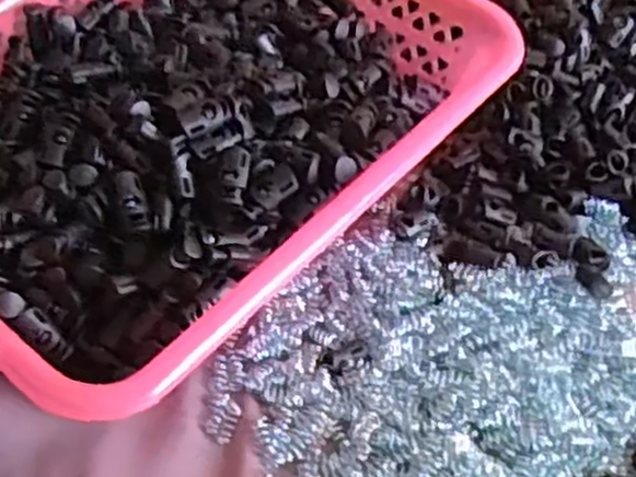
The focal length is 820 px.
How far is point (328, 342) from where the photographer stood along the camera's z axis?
1.260ft

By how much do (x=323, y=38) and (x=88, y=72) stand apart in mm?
127

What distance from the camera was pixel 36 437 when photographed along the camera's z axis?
342mm

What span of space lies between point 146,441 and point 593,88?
1.017 ft

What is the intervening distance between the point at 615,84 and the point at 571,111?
3.9 centimetres

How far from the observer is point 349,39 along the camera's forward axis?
452 mm

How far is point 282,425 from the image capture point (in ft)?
1.180

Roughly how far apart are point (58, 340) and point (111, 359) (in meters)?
0.025

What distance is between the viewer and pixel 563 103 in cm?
46.6

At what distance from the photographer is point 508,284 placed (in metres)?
0.412

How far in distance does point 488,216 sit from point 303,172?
0.123 metres

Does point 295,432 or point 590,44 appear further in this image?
point 590,44

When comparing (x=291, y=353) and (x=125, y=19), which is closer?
(x=291, y=353)

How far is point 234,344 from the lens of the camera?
381 mm

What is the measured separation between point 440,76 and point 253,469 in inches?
9.56

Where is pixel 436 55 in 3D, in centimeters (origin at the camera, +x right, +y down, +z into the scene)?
(6.4, -10.1, 46.5)

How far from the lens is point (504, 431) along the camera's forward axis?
1.191 ft

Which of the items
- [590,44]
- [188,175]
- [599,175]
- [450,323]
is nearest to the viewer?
[188,175]

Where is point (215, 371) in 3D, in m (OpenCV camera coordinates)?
(-0.047, 0.061, 0.371)

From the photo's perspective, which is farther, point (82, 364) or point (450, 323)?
point (450, 323)

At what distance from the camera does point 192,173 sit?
351 mm

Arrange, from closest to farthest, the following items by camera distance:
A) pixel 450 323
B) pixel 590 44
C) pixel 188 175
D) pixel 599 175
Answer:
pixel 188 175 < pixel 450 323 < pixel 599 175 < pixel 590 44

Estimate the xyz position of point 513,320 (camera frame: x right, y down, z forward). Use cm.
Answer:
(9.3, 4.0, 40.0)
